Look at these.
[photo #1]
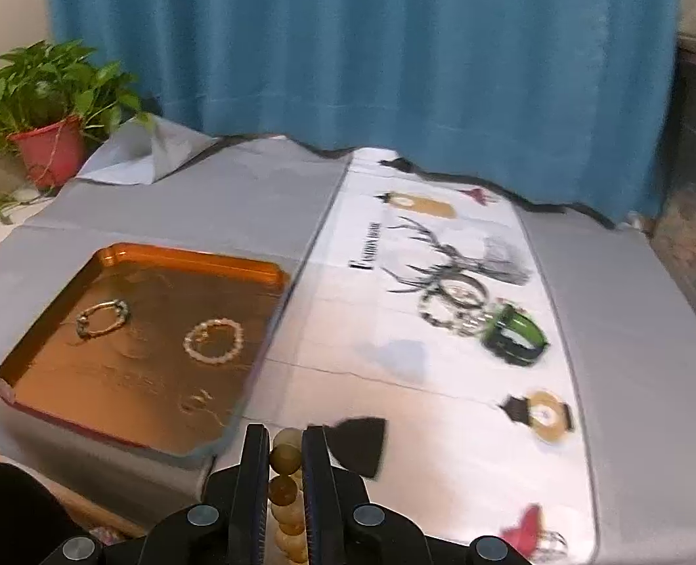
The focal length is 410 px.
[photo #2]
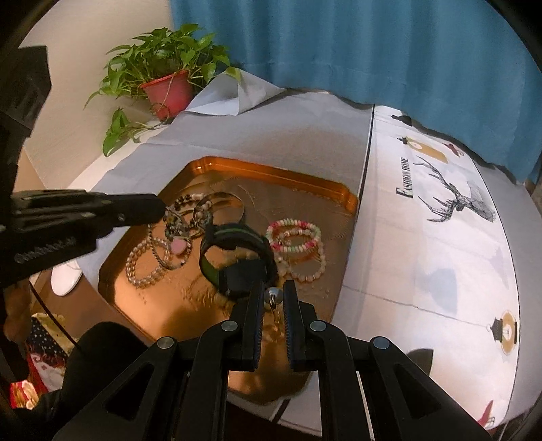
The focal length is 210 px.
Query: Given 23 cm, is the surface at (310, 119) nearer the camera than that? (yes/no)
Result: no
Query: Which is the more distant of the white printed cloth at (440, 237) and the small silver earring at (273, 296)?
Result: The white printed cloth is deeper.
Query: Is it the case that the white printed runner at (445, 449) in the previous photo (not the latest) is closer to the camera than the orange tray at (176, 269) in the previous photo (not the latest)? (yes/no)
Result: yes
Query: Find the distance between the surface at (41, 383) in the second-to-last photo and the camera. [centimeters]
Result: I'd estimate 29.2 cm.
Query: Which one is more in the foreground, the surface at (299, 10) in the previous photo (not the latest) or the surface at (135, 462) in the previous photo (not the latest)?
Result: The surface at (135, 462) in the previous photo (not the latest), I think.
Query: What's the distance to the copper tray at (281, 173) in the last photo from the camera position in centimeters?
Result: Estimated at 27.8 cm.
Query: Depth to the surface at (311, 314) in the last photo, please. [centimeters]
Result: 8.9 cm.
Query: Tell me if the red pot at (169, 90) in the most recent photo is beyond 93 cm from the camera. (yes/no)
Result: no
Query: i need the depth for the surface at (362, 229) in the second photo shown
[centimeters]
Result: Roughly 22.3 cm from the viewpoint.
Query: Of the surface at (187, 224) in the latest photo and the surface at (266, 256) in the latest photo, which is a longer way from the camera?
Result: I think the surface at (187, 224) in the latest photo.
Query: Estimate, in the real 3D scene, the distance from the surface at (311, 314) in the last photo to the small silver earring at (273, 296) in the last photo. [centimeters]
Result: Close to 3.7 cm.
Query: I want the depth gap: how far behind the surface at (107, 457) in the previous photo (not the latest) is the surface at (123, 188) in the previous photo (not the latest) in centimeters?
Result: The gap is 37.3 cm.
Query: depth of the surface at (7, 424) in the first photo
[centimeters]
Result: Roughly 26.6 cm.
